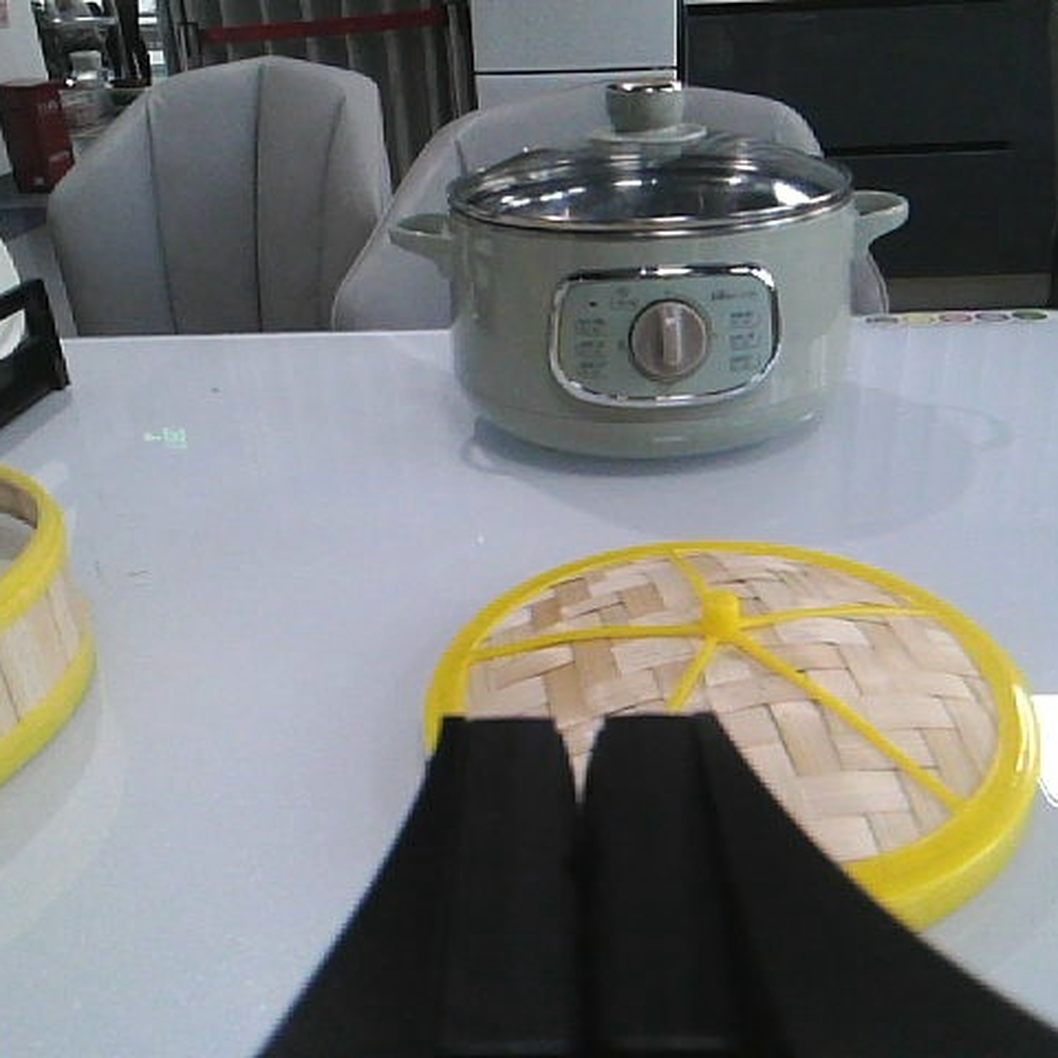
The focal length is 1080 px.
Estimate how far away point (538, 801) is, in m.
0.099
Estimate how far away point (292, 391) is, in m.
0.762
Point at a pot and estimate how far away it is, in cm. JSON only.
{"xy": [651, 276], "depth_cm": 54.9}
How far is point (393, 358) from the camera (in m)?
0.818
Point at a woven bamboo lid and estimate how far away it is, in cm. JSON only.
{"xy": [876, 710], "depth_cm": 36.4}
